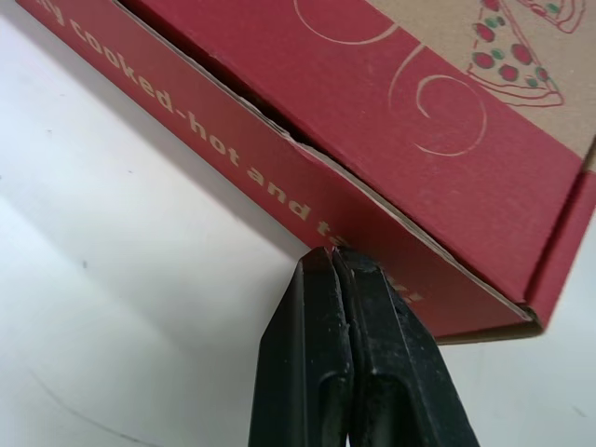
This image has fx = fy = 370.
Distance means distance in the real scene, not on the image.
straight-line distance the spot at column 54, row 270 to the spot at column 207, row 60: 77 mm
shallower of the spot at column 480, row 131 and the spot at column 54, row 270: the spot at column 480, row 131
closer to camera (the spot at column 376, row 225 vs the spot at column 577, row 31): the spot at column 376, row 225
